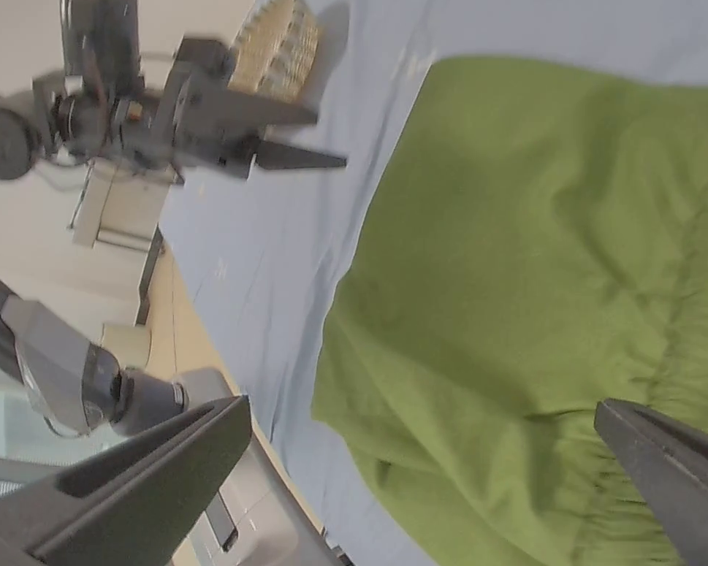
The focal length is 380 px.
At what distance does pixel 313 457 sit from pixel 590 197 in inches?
11.87

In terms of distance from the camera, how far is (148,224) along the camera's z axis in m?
3.115

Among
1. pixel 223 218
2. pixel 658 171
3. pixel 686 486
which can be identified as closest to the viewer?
pixel 686 486

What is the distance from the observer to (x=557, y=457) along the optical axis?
0.515 feet

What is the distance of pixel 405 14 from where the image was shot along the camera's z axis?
1.136ft

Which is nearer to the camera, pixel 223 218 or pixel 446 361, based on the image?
pixel 446 361

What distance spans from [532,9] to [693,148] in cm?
17.8

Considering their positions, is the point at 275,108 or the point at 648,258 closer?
the point at 648,258

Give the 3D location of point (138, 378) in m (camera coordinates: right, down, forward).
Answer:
(-0.266, 0.122, 0.443)

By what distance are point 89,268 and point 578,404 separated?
3760 mm

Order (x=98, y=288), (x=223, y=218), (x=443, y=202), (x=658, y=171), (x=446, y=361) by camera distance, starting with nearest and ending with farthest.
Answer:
(x=658, y=171) < (x=446, y=361) < (x=443, y=202) < (x=223, y=218) < (x=98, y=288)

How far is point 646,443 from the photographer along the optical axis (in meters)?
0.062

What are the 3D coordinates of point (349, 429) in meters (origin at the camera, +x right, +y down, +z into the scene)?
(-0.004, 0.092, 0.237)

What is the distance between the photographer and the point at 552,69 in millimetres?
182

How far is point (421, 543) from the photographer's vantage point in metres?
0.197

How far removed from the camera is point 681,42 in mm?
135

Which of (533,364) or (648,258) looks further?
(533,364)

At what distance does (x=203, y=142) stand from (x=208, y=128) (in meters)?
0.030

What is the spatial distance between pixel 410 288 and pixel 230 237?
42.6 centimetres

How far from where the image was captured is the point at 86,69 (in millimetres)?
221

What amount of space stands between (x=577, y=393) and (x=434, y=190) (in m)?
0.147

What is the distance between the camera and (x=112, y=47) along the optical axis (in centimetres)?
21.9

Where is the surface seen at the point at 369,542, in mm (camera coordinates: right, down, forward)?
(6, 197, 262)
